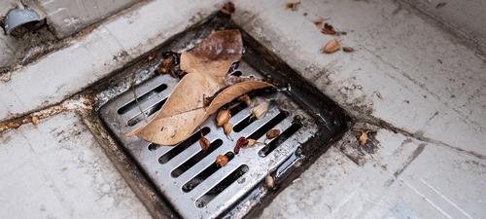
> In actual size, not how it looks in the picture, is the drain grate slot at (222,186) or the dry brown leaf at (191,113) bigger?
the dry brown leaf
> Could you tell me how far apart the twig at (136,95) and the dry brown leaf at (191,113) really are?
0.054 meters
